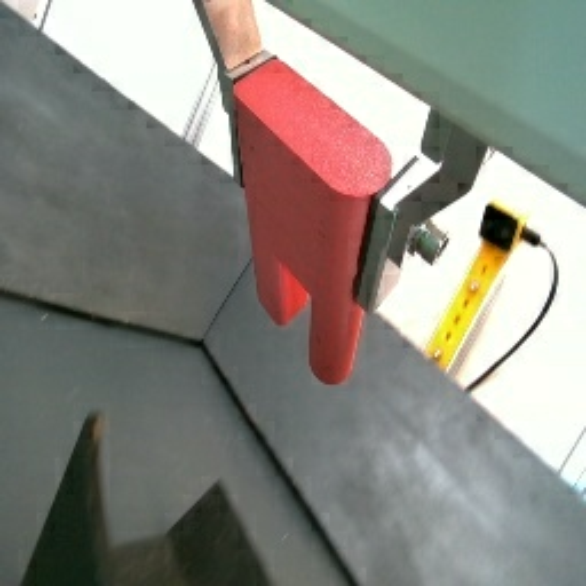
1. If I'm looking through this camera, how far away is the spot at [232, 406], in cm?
40.9 centimeters
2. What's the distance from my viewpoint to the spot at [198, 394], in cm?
38.4 centimeters
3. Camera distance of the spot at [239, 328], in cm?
47.2 centimeters
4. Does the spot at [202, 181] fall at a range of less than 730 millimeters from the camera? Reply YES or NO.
YES
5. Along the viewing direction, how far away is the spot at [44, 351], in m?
0.292 meters
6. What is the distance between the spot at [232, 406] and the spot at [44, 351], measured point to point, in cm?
19.0 centimeters
